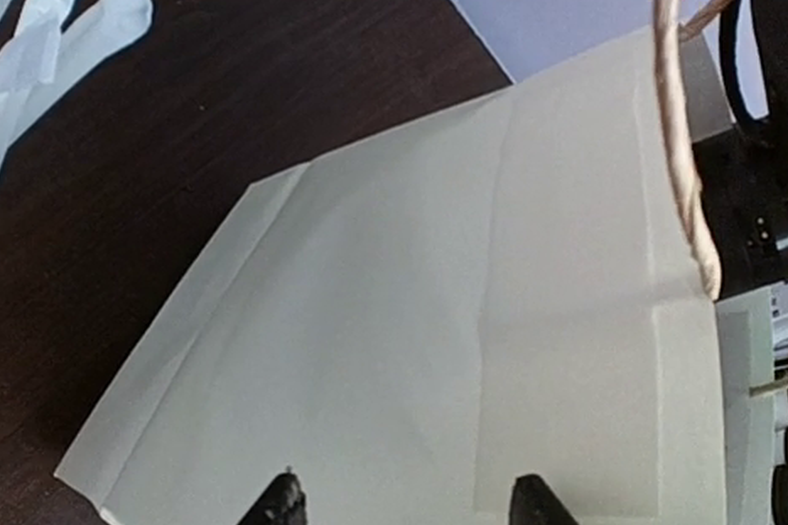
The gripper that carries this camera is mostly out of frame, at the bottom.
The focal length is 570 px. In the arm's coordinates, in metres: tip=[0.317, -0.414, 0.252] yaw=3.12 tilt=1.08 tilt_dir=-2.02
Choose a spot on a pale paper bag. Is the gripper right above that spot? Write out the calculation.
Pale paper bag: pixel (453, 308)
Where the gripper would land: (229, 489)
Error right in the picture ≈ 0.033 m
Error up in the picture ≈ 0.051 m
Picture right, in the arm's axes = (cos(yaw), sin(yaw)) = (cos(3.12), sin(3.12)) = (-1.000, 0.022)
Picture up, in the arm's axes = (-sin(yaw), cos(yaw)) = (-0.022, -1.000)
Move = error right × picture right + error up × picture up = 0.033 × (-1.000, 0.022) + 0.051 × (-0.022, -1.000) = (-0.034, -0.050) m
New position = tip + move = (0.317, -0.414) + (-0.034, -0.050) = (0.283, -0.464) m
Length of the move = √((-0.034)² + (-0.050)²) = 0.060 m
Lined up (within 0.02 m)? 0.060 ≥ 0.02, so no
